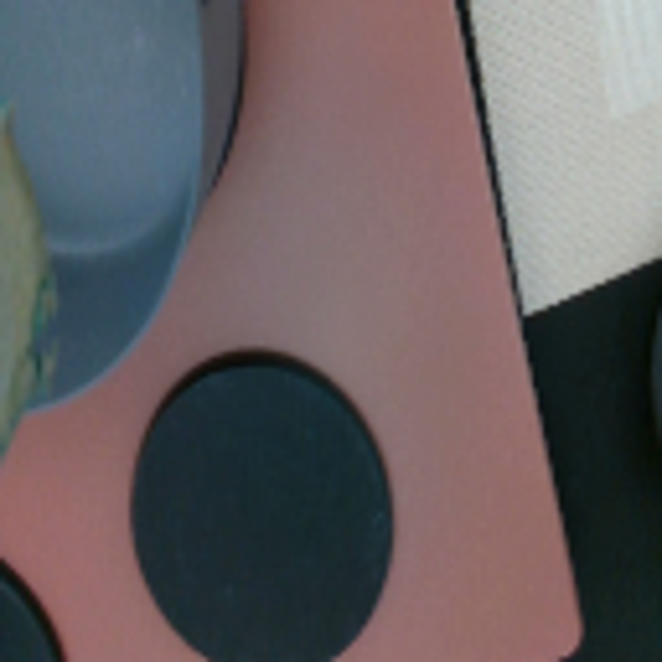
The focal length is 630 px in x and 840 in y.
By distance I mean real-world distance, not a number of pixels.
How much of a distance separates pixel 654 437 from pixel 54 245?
23.0 centimetres

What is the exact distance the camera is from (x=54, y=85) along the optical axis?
191mm

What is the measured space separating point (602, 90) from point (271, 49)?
0.377 feet

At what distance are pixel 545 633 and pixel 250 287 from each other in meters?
0.153

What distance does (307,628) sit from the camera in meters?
0.241

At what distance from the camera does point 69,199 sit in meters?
0.197

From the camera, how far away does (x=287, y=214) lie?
19.7 cm

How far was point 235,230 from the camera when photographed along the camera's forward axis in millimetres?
201

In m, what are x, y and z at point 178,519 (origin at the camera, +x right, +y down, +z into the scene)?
(-0.055, 0.050, 0.230)

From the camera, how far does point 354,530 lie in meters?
0.229

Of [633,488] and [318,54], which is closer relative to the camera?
[318,54]

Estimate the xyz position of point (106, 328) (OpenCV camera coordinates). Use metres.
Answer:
(-0.061, -0.002, 0.174)

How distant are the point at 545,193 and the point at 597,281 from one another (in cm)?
3.3

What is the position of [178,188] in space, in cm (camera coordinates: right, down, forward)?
(-4.6, -3.3, 19.0)

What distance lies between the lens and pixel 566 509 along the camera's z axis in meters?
0.263

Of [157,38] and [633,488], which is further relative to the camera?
[633,488]

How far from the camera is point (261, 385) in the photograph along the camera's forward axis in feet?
0.700

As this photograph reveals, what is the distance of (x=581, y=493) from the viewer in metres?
0.261

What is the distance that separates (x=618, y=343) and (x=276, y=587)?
0.147 meters

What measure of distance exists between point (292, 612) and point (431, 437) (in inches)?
2.96
